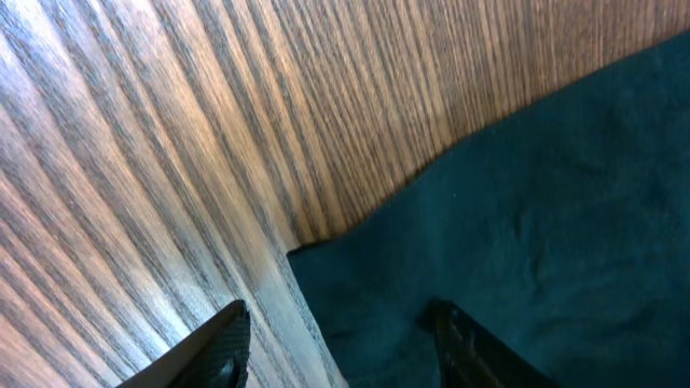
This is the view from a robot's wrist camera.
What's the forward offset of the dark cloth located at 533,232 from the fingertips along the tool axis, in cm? 2.8 cm
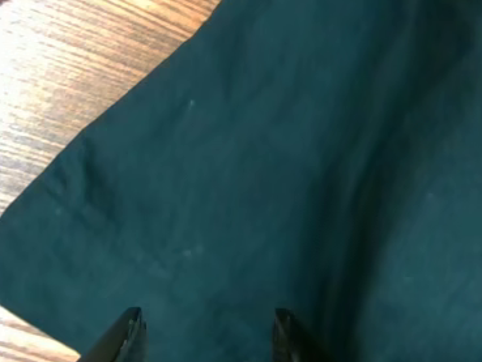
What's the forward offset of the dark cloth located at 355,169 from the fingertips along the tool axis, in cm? 11.6 cm
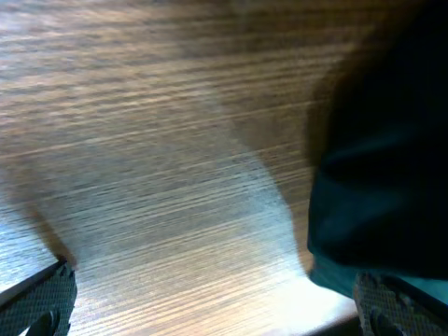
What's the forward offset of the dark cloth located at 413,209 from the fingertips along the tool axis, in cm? 1.3 cm
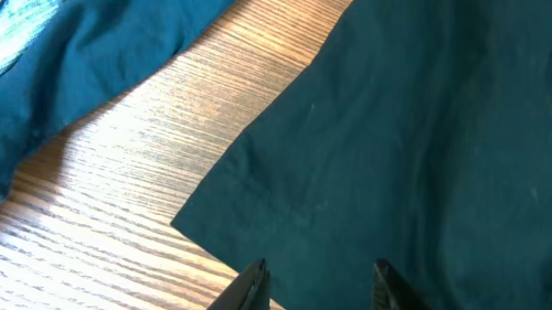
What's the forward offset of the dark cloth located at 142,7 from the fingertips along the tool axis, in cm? 15.0 cm
